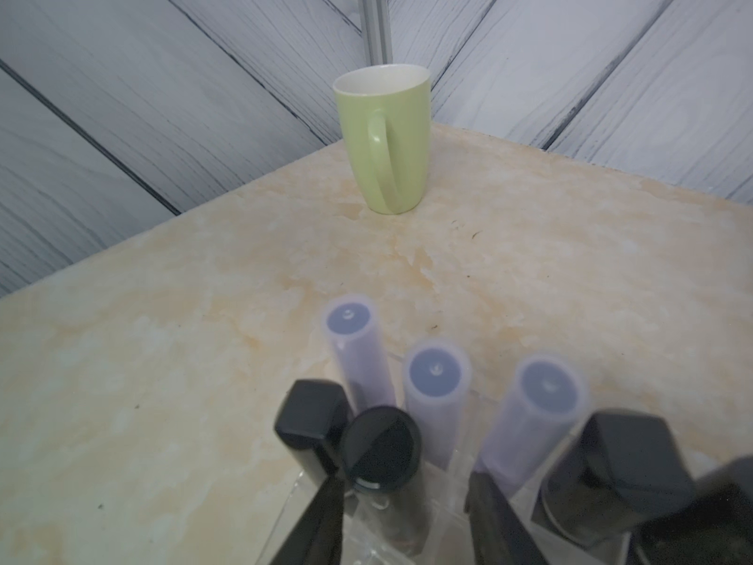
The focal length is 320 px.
Q1. Which of the round-capped black lipstick and the green mug has the smaller distance to the fingertips?
A1. the round-capped black lipstick

